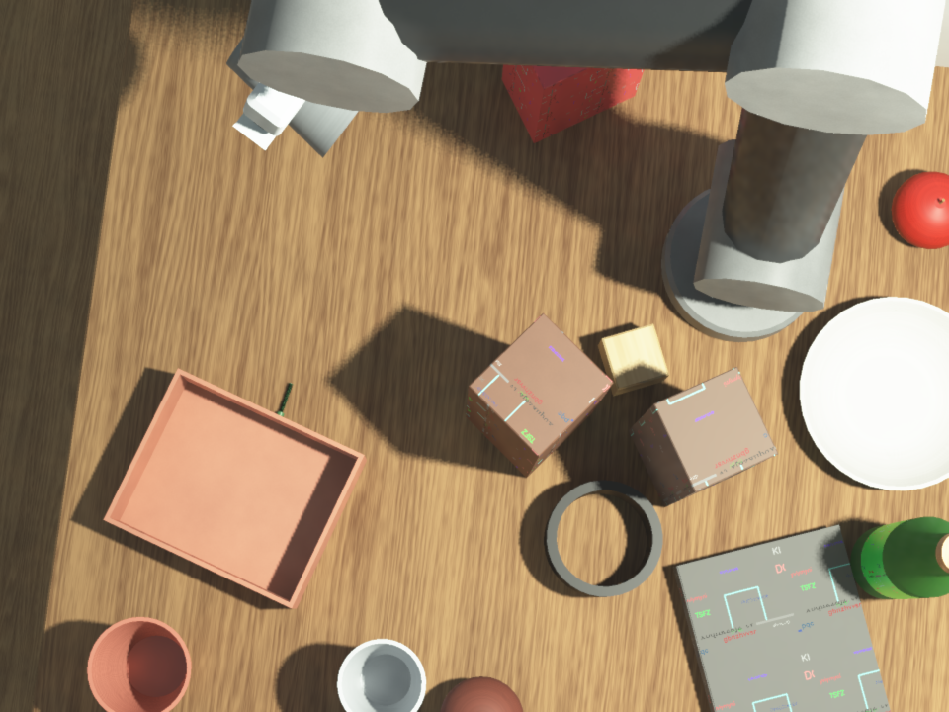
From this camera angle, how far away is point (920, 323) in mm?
1550

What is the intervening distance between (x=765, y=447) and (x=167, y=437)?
1.625 feet

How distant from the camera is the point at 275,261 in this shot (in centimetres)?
157.1

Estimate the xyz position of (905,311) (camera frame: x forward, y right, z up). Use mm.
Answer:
(1545, 351, 36)

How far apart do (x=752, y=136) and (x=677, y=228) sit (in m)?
0.437

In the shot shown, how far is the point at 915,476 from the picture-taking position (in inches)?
60.18

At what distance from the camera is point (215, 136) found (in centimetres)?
158.5

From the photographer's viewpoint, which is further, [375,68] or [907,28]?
[375,68]

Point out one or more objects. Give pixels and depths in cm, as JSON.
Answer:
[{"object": "block", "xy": [633, 359], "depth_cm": 152.0}, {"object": "bowl", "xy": [882, 393], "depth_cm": 155.9}]

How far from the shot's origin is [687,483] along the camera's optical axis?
1370mm

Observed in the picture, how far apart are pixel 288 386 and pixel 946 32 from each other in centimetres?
60.1

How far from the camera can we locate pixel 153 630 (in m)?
1.492

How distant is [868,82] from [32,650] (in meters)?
1.664

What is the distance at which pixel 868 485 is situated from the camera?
1515 mm

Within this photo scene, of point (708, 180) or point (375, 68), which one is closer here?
point (375, 68)

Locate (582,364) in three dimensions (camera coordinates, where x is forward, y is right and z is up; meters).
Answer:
(1.352, 0.077, -0.006)

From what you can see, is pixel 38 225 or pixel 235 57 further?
pixel 38 225

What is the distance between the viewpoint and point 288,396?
155.2 cm
